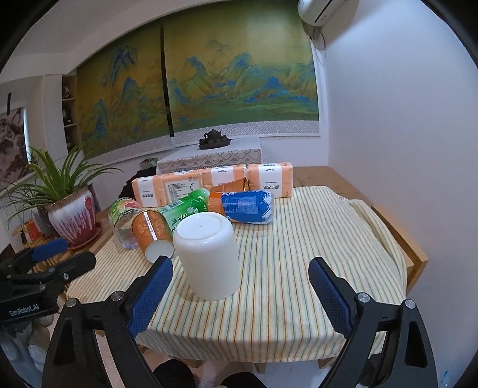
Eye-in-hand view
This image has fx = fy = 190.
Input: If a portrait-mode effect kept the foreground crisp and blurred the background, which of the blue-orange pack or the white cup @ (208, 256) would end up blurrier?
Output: the blue-orange pack
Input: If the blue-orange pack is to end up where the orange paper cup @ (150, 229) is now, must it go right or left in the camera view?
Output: left
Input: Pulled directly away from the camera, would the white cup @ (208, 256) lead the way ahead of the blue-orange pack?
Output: no
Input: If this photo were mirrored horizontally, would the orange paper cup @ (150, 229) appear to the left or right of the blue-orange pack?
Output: right
